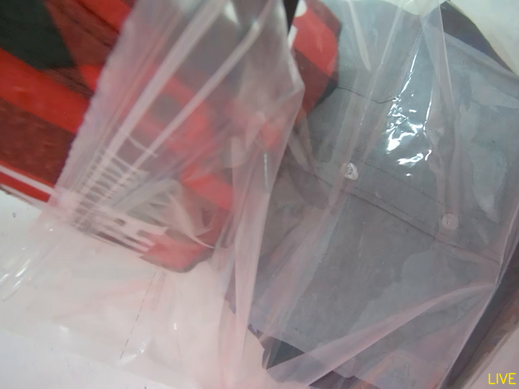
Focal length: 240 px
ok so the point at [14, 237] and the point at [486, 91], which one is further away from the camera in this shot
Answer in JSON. {"answer": "point at [14, 237]"}
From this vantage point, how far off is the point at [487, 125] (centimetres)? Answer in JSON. {"answer_cm": 16.9}
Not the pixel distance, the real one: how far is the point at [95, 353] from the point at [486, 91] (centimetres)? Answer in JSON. {"answer_cm": 50.3}
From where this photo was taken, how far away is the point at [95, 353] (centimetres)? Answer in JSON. {"answer_cm": 34.2}
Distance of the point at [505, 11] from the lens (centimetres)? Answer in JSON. {"answer_cm": 21.6}
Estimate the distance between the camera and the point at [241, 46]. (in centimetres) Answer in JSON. {"answer_cm": 8.7}
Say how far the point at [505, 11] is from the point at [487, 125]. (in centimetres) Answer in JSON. {"answer_cm": 14.0}
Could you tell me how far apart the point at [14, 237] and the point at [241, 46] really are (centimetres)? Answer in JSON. {"answer_cm": 42.1}
